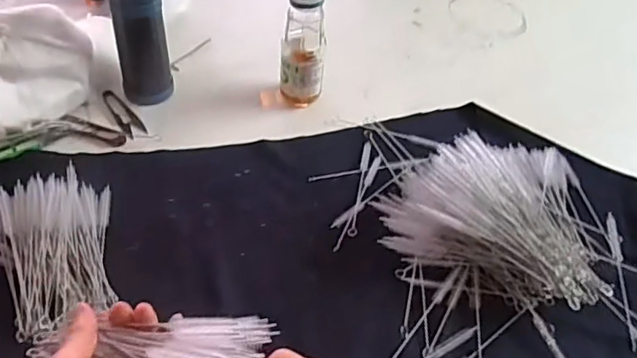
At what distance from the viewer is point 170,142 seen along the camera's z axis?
70.0cm

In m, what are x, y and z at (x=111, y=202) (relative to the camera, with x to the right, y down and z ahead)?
(-0.237, 0.026, 0.620)

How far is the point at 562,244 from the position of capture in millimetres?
609

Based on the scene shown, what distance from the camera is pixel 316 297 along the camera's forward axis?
57.2cm

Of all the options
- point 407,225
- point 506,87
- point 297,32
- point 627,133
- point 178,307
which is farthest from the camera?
point 506,87

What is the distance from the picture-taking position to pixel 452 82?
0.872m

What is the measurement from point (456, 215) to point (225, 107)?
0.360 metres

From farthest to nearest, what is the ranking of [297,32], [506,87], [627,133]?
[506,87] > [627,133] > [297,32]

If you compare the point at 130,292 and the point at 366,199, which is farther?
the point at 366,199

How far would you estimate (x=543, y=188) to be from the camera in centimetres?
68.6

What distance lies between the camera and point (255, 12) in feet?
2.997

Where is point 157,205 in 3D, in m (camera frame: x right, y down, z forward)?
(-0.186, 0.030, 0.628)

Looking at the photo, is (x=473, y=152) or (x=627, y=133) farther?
(x=627, y=133)

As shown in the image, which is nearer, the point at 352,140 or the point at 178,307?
the point at 178,307

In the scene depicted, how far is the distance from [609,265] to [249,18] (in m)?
0.627

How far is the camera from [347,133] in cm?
74.1

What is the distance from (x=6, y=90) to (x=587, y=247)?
691 millimetres

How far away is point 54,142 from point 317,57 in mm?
354

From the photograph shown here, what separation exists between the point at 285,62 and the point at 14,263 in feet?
1.310

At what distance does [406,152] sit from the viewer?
71.6cm

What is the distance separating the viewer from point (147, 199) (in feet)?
2.073

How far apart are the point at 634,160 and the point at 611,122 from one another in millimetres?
62

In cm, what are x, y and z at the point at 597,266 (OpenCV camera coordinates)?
(29.4, 9.1, 60.7)
